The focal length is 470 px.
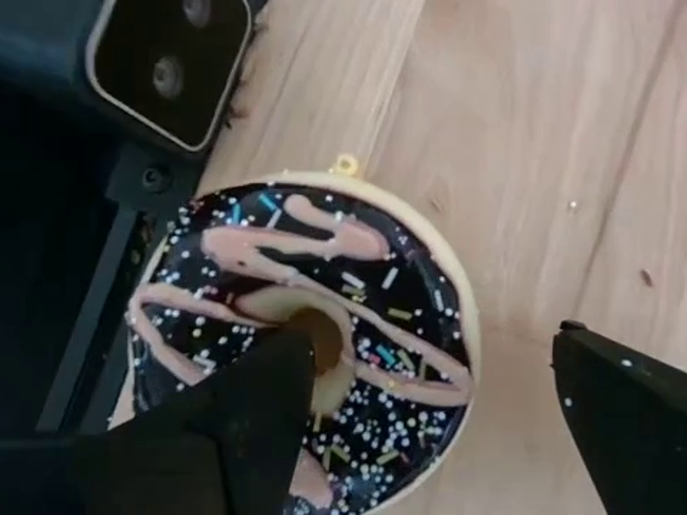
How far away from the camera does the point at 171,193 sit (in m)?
0.138

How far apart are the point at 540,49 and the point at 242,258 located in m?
0.101

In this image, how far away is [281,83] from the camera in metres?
0.138

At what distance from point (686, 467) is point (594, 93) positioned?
0.103 m

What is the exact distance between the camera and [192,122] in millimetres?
119

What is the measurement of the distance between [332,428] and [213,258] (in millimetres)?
44

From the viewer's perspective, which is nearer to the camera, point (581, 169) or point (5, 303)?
point (581, 169)

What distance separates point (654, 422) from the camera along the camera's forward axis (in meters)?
0.064

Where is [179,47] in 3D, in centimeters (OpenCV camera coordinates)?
(-3.6, -4.7, 10.7)

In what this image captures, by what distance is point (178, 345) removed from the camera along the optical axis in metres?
0.103

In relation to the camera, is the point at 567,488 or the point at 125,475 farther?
the point at 567,488

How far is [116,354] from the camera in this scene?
138mm

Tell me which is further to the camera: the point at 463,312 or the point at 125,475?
the point at 463,312

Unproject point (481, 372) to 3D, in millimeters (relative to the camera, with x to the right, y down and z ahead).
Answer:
(37, 31, 122)

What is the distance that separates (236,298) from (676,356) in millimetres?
114

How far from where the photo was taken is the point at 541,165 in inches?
4.90

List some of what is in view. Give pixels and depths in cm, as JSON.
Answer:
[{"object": "chocolate donut", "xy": [304, 332], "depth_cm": 9.9}]

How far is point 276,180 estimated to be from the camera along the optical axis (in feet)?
0.344
